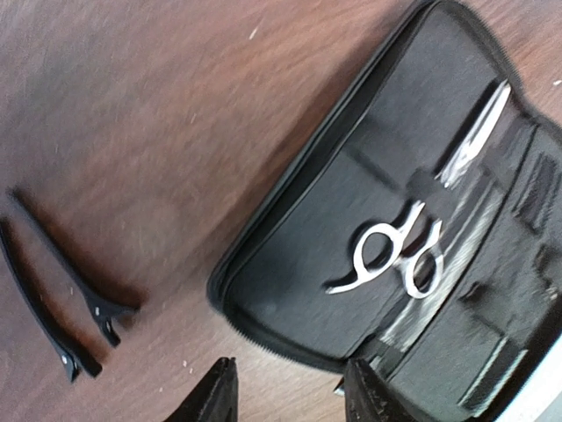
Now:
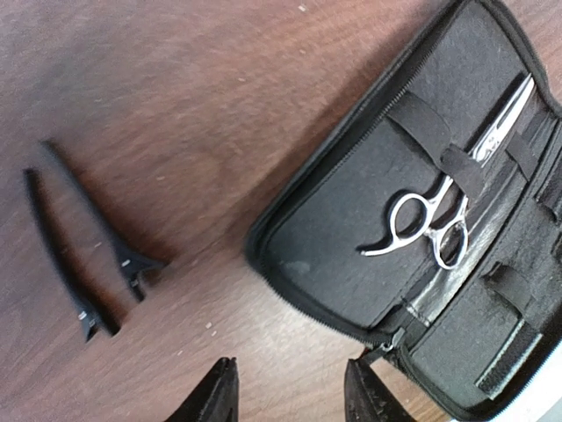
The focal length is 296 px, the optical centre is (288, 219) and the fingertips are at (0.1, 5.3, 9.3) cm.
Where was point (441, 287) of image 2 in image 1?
[416, 313]
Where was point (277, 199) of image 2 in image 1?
[237, 241]
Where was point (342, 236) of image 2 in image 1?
[307, 273]
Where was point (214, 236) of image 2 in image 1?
[179, 280]
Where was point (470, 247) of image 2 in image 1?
[445, 270]
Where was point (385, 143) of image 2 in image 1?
[345, 176]
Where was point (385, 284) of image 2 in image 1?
[357, 316]
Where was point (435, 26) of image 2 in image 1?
[396, 40]
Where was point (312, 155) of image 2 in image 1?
[267, 195]
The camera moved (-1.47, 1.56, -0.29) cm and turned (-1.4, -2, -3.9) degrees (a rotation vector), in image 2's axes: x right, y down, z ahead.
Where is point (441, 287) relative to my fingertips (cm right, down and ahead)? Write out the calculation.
Match in image 1: (416, 313)
Lens distortion: too large to triangulate
Depth by eye: about 15.5 cm
Right of the camera: about 9.0 cm
Down from the camera: about 3.9 cm
From the fingertips = (right, down, depth) - fingertips = (9.0, 3.9, 15.5) - (0.1, 5.3, 9.3) = (8.9, -1.4, 6.2) cm
Is that point where the fingertips would close? no
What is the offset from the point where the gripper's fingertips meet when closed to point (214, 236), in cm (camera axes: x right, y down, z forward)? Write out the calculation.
Match in image 1: (179, 280)
Lens distortion: too large to triangulate
Depth by eye: about 15.0 cm
Right of the camera = (x - centre x) * depth / focal length = (214 - 288) * 15.0 / 296 = -3.8 cm
Down from the camera = (y - centre y) * depth / focal length = (236 - 219) * 15.0 / 296 = 0.9 cm
From the fingertips = (right, down, depth) - fingertips = (-3.8, 0.9, 15.0) - (0.1, 5.3, 9.3) = (-3.9, -4.4, 5.7) cm
Is that point where the fingertips would close? no
